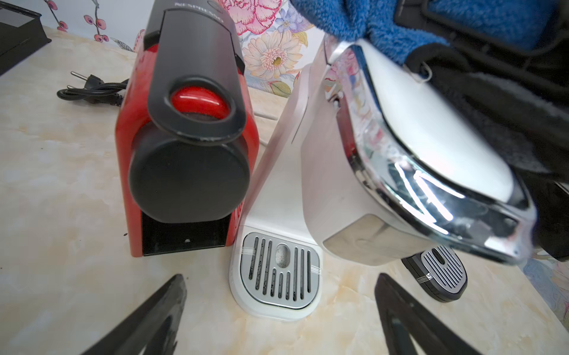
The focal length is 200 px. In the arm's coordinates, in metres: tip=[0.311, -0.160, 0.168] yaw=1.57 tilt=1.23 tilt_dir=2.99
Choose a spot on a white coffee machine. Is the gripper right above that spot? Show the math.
White coffee machine: pixel (378, 181)
Where the gripper would land: (222, 327)
Offset right in the picture ≈ 0.013 m
Offset up in the picture ≈ 0.019 m
Picture right, in the arm's axes = (cos(yaw), sin(yaw)) = (cos(1.57), sin(1.57)) = (0.001, 1.000)
Picture up, in the arm's axes = (-sin(yaw), cos(yaw)) = (-1.000, 0.001)
Move = offset right × picture right + offset up × picture up = 0.013 × (0.001, 1.000) + 0.019 × (-1.000, 0.001) = (-0.019, 0.013) m
New position = tip + move = (0.311, -0.160) + (-0.019, 0.013) = (0.292, -0.147) m
Distance to move = √((-0.019)² + 0.013²) = 0.023 m
Lined up (within 0.02 m)? 0.023 ≥ 0.02, so no
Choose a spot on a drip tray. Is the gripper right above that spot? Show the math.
Drip tray: pixel (279, 264)
Where the gripper would land: (222, 327)
Offset right in the picture ≈ 0.055 m
Offset up in the picture ≈ 0.060 m
Picture right, in the arm's axes = (cos(yaw), sin(yaw)) = (cos(1.57), sin(1.57)) = (0.001, 1.000)
Picture up, in the arm's axes = (-sin(yaw), cos(yaw)) = (-1.000, 0.001)
Move = offset right × picture right + offset up × picture up = 0.055 × (0.001, 1.000) + 0.060 × (-1.000, 0.001) = (-0.060, 0.055) m
New position = tip + move = (0.311, -0.160) + (-0.060, 0.055) = (0.251, -0.105) m
Distance to move = √((-0.060)² + 0.055²) = 0.081 m
Lined up (within 0.02 m)? 0.081 ≥ 0.02, so no
